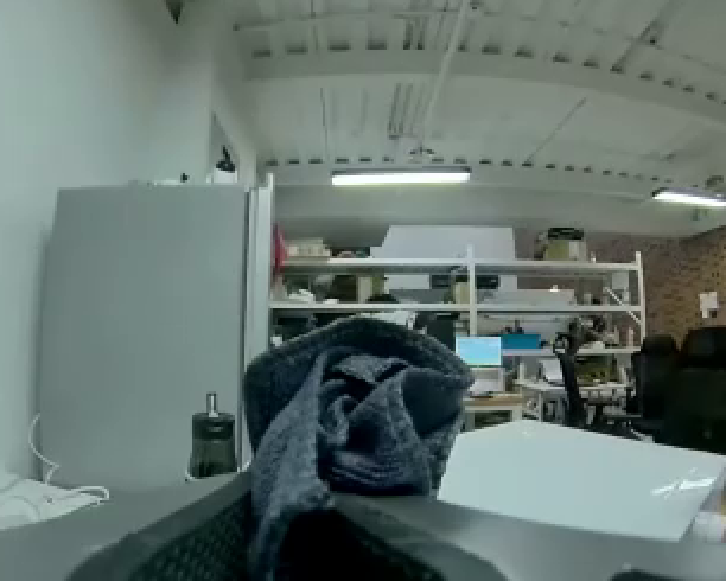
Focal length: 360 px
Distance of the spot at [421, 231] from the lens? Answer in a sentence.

From the viewpoint of this photo, the spot at [421, 231] is 4.16 m away.

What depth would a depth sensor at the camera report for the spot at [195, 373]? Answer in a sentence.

From the viewpoint of this photo, the spot at [195, 373] is 0.71 m away.

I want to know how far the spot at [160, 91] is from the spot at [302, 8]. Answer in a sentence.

The distance separating the spot at [160, 91] and the spot at [302, 8] is roughly 0.98 m.

